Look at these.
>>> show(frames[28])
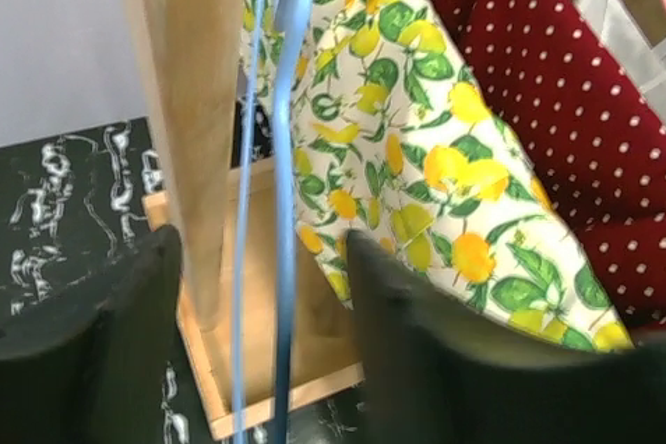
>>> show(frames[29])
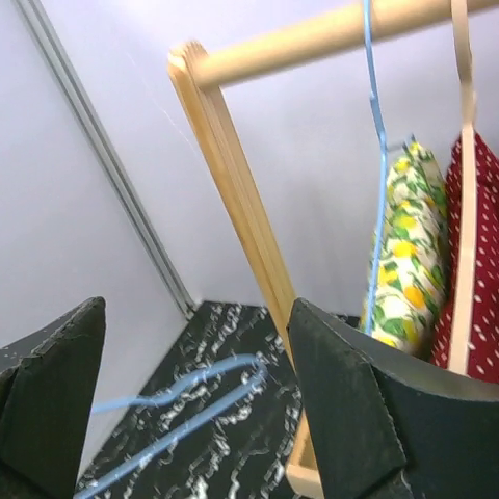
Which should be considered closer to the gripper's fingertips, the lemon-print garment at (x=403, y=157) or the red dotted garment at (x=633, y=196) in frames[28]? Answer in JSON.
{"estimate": "lemon-print garment"}
